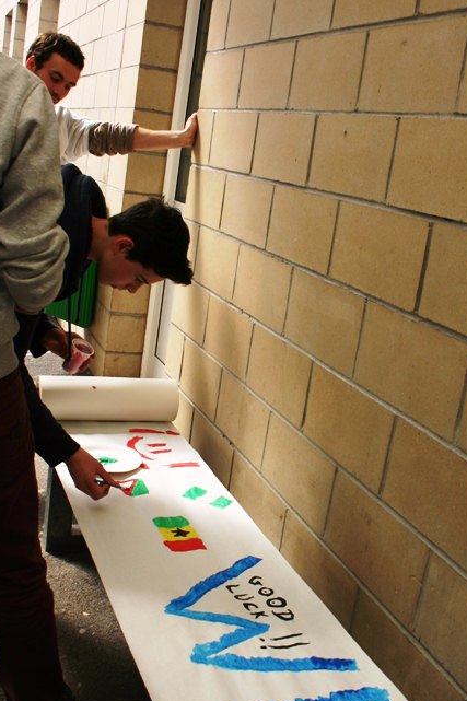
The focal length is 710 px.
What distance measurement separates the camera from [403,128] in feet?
4.65

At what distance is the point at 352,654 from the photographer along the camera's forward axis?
1.35 m

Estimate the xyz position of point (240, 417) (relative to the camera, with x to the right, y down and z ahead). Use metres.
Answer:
(0.02, 0.20, 2.13)

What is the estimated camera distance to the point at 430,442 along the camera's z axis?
1.33 m

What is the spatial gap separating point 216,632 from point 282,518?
1.78 ft

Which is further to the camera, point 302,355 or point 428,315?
point 302,355

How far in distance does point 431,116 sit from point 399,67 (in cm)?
17

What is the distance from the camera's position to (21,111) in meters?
1.16

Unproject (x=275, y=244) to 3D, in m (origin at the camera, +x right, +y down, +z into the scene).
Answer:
(0.12, -0.29, 1.95)

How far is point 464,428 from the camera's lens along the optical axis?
1.25 metres

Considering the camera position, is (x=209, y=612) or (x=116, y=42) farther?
(x=116, y=42)

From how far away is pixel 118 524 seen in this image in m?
1.73

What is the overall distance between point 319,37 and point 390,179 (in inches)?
20.4

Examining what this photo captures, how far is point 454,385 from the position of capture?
127cm

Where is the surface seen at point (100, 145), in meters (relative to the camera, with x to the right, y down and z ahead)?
(-0.53, -0.81, 2.85)

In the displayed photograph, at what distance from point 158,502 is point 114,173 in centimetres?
210

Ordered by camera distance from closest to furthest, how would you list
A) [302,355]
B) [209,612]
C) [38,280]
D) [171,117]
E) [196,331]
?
[38,280], [209,612], [302,355], [196,331], [171,117]

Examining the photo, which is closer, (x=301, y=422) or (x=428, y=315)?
(x=428, y=315)

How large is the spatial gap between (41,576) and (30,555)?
0.07 m

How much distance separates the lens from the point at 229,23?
231cm

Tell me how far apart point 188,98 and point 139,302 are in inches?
37.1

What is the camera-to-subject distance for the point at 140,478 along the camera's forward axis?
6.42 ft

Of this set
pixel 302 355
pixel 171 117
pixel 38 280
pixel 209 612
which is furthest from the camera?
pixel 171 117
